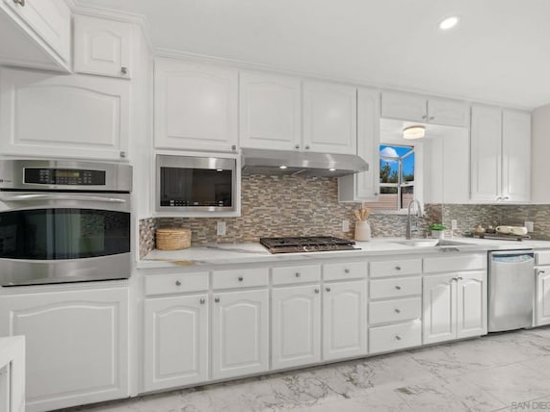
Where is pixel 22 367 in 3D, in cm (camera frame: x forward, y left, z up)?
(102, 91, -58)

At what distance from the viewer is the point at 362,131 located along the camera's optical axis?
8.41ft

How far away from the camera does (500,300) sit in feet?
8.77

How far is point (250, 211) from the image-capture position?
8.65 ft

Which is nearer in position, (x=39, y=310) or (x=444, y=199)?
(x=39, y=310)

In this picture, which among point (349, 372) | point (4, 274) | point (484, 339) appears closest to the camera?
point (4, 274)

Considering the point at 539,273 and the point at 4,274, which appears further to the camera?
the point at 539,273

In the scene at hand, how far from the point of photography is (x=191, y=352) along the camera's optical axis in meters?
1.87

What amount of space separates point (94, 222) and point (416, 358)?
262cm

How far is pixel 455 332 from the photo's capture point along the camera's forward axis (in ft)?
8.30

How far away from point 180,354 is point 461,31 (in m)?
2.79

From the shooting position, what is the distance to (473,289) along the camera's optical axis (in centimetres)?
259

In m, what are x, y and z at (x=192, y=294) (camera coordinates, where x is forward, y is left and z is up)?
(1.86, 0.55, -0.58)

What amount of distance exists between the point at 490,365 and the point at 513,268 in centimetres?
98

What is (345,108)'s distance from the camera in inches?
98.8

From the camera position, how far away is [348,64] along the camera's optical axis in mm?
2254

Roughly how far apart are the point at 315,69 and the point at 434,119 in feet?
4.46

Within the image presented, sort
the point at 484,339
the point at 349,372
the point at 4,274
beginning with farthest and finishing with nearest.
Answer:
the point at 484,339 → the point at 349,372 → the point at 4,274

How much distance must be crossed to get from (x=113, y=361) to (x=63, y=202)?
99 centimetres

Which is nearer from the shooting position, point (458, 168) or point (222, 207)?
point (222, 207)

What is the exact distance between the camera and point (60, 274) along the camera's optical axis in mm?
1597

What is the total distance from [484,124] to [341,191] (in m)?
1.71

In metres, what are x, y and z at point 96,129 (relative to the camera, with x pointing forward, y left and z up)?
(1.67, 1.05, 0.45)
